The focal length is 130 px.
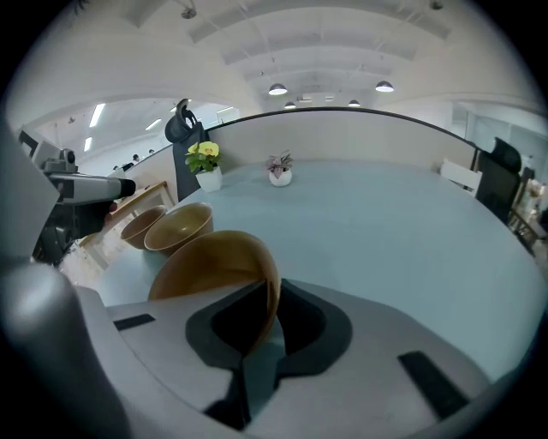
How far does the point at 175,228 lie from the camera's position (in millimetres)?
198

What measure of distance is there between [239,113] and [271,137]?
4.518 m

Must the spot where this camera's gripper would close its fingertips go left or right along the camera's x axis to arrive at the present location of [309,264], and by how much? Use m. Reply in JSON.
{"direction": "right", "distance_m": 0.049}

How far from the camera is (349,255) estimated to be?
0.147m

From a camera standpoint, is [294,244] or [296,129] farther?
[296,129]

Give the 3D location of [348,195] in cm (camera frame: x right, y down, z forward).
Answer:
(16.8, -4.6, 26.8)

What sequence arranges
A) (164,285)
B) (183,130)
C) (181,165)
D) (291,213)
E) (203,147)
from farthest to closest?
1. (181,165)
2. (183,130)
3. (203,147)
4. (291,213)
5. (164,285)

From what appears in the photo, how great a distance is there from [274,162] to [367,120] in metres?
0.537

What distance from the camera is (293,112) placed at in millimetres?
494

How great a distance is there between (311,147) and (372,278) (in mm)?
609

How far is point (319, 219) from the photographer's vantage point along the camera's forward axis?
0.707ft

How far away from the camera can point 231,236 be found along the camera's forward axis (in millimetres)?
133

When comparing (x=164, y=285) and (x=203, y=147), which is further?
(x=203, y=147)

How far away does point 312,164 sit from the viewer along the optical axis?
0.516 meters

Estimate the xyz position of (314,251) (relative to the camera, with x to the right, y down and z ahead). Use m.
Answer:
(0.052, 0.046, 0.162)

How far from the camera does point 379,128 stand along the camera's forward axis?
0.429m

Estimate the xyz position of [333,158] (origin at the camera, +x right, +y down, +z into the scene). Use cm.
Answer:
(28.6, -28.6, 57.0)

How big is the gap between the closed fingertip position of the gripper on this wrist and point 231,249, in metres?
0.053

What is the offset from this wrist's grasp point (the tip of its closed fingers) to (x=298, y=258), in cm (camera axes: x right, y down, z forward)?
(3.6, 0.1, 5.1)

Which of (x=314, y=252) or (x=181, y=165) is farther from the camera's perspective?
(x=181, y=165)

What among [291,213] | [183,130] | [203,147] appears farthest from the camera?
[183,130]

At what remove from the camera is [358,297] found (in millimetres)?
104

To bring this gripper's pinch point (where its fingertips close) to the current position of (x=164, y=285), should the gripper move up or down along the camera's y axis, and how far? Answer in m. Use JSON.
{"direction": "down", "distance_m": 0.033}

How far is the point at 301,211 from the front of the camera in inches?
9.53

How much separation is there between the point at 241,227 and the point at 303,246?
114mm

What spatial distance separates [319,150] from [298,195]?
0.413 meters

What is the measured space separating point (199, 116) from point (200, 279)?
552.9 centimetres
